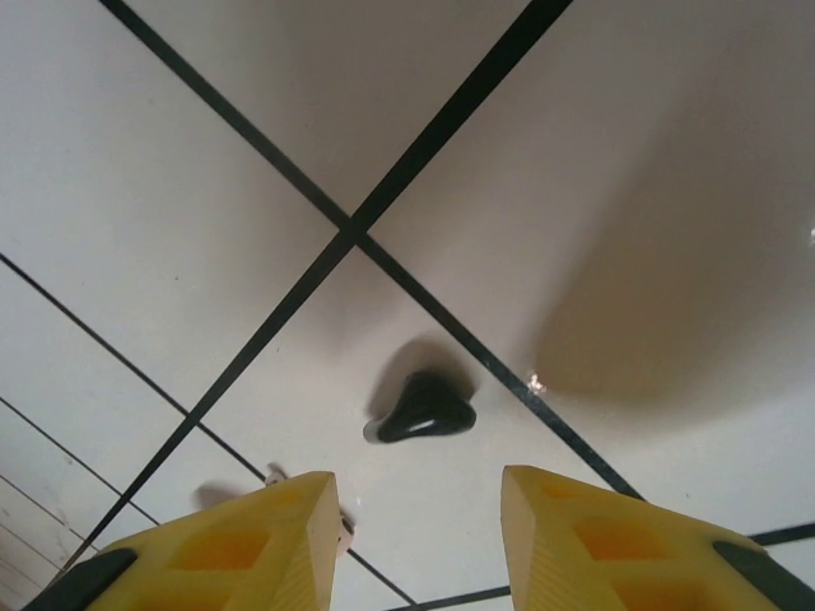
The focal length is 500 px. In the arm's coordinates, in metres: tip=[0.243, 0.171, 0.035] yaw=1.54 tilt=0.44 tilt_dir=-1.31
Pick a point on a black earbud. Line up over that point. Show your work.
Black earbud: at (422, 407)
Going straight down, the gripper lands at: (446, 439)
Offset right in the picture ≈ -0.006 m
Offset up in the picture ≈ 0.006 m
Picture right, in the arm's axes = (cos(yaw), sin(yaw)) = (cos(1.54), sin(1.54)) = (0.031, 1.000)
Picture up, in the arm's axes = (-sin(yaw), cos(yaw)) = (-1.000, 0.031)
Move = offset right · picture right + offset up · picture up = -0.006 · (0.031, 1.000) + 0.006 · (-1.000, 0.031) = (-0.006, -0.006) m
New position = tip + move = (0.243, 0.171) + (-0.006, -0.006) = (0.237, 0.165) m
Distance to move = √((-0.006)² + (-0.006)²) = 0.008 m
Lined up already (within 0.02 m)? 0.008 < 0.02, so yes
